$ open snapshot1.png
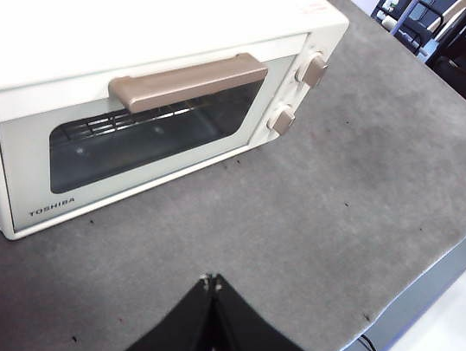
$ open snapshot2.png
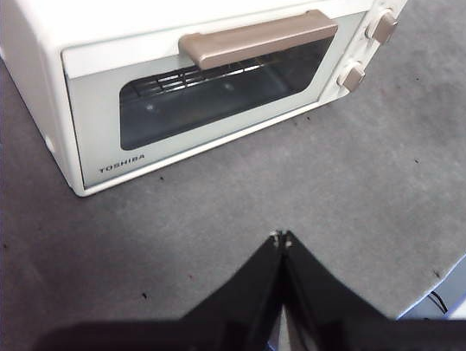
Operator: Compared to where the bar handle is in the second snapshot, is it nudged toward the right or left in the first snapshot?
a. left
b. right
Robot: a. left
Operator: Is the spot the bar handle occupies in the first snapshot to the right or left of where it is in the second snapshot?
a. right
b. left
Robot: b. left
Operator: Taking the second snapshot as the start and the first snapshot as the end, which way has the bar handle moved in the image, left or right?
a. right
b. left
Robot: b. left
